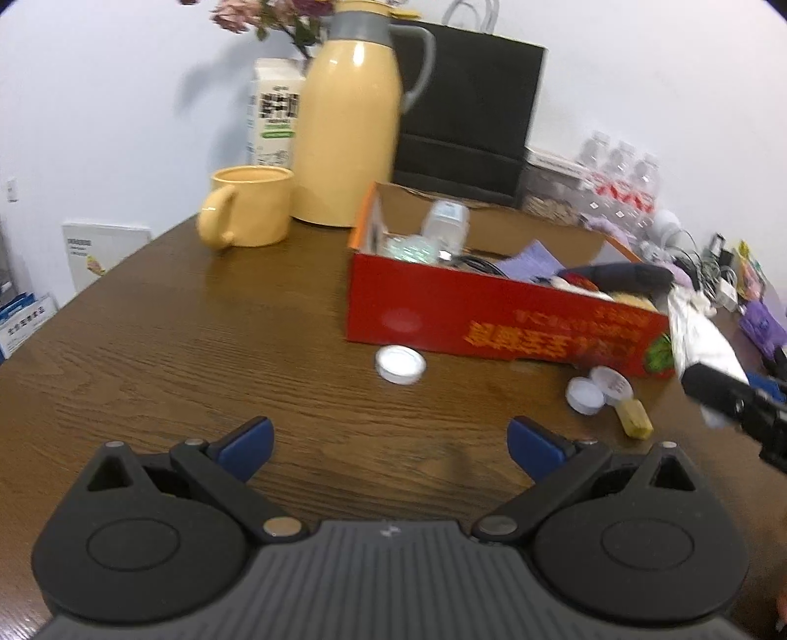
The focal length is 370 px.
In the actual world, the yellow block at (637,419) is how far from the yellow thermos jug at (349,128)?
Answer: The distance from the yellow block at (637,419) to the yellow thermos jug at (349,128) is 421mm.
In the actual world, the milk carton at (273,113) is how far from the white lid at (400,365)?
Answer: The distance from the milk carton at (273,113) to the white lid at (400,365) is 446mm.
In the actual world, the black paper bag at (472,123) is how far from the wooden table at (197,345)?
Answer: The distance from the black paper bag at (472,123) to the wooden table at (197,345) is 498mm.
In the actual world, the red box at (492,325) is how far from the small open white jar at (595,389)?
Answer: The distance from the red box at (492,325) to the small open white jar at (595,389) is 95mm.
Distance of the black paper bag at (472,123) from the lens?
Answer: Measured from the camera, the black paper bag at (472,123) is 498mm away.
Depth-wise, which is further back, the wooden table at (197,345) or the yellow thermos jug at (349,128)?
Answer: Ranking the wooden table at (197,345) and the yellow thermos jug at (349,128) by depth, the farther comes out as the yellow thermos jug.
